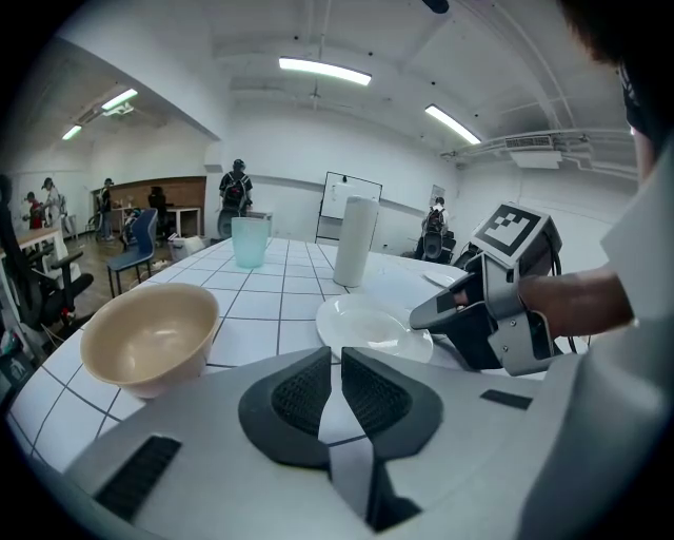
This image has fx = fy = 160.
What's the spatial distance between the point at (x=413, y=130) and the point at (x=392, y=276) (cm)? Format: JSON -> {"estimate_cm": 407.3}
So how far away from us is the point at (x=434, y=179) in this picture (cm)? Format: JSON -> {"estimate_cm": 338.9}
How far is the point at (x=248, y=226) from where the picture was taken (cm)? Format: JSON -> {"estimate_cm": 27.3}
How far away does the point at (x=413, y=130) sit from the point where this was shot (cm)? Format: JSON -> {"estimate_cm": 265.1}
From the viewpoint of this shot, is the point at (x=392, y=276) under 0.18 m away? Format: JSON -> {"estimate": false}
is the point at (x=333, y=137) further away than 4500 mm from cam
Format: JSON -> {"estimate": false}
